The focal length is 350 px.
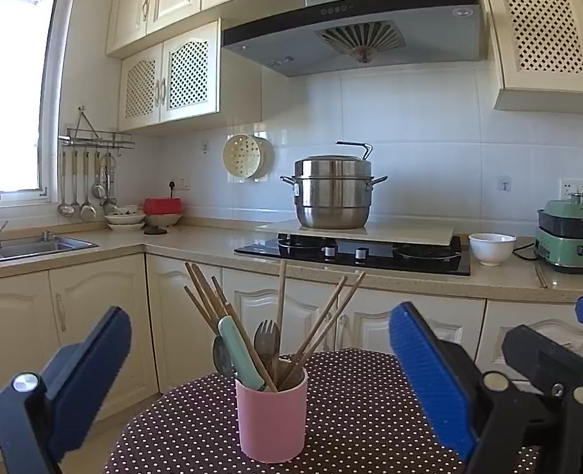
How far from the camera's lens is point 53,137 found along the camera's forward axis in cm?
143.2

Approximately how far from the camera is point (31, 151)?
1401mm

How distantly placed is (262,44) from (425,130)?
721 millimetres

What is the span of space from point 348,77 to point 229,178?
81.1 cm

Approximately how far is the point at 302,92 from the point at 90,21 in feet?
4.163

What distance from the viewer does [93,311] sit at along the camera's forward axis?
1138mm

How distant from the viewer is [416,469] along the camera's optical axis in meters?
0.333

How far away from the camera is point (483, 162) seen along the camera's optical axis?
48.10 inches

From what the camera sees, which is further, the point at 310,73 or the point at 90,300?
the point at 310,73

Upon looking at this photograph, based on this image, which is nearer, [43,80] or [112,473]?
[112,473]

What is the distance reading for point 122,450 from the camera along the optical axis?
13.56 inches

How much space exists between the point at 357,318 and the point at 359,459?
1.964ft

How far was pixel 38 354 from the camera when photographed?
36.54 inches

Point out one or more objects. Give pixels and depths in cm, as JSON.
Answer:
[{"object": "pink cup", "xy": [272, 418], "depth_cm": 35.1}]

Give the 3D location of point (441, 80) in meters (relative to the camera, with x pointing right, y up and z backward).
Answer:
(0.627, 0.619, -1.246)

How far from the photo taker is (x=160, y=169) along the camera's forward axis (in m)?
2.046

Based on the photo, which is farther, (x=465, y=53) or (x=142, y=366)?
(x=142, y=366)

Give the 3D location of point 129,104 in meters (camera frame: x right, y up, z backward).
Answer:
(-0.885, 0.726, -1.695)
